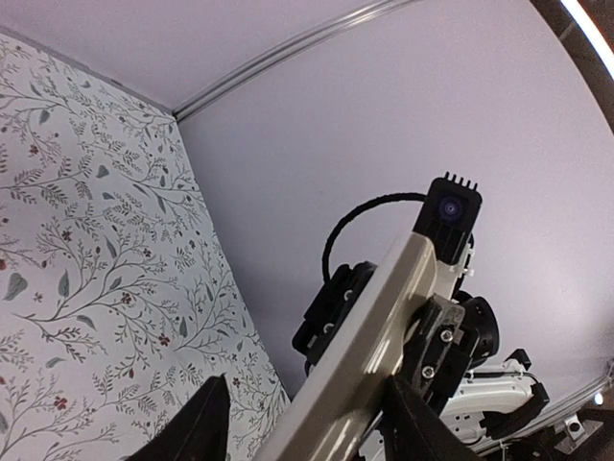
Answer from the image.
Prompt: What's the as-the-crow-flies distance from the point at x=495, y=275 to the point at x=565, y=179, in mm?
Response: I get 271 mm.

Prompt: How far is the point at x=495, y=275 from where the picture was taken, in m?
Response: 0.591 m from the camera.

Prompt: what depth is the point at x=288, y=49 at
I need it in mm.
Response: I'd estimate 686 mm.

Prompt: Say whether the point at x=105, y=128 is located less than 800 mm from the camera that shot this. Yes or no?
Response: Yes.

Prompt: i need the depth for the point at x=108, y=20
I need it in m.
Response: Maybe 0.391 m.

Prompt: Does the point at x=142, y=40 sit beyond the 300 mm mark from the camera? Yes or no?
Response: Yes.

